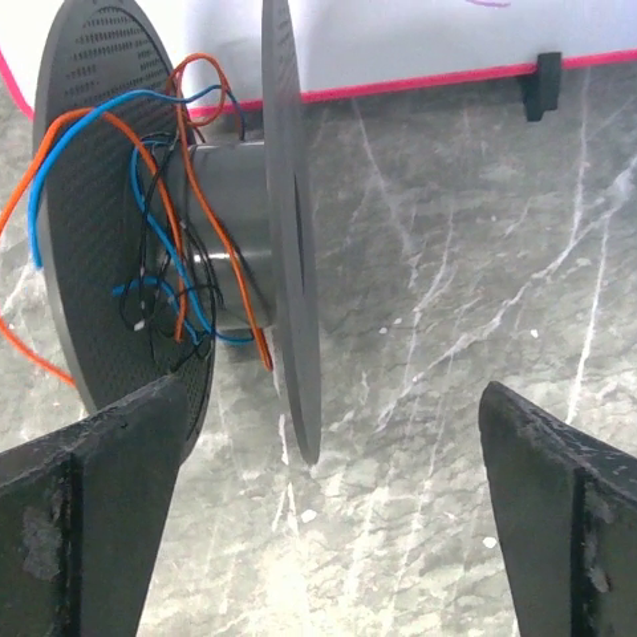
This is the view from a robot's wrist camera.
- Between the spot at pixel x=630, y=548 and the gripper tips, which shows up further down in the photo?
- In the photo, the spot at pixel x=630, y=548 appears further down.
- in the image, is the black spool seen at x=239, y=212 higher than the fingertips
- Yes.
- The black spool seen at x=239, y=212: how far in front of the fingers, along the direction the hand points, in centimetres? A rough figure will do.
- About 9 centimetres, forward only.
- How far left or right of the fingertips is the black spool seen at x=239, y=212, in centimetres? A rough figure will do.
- It comes to 4 centimetres to the left.
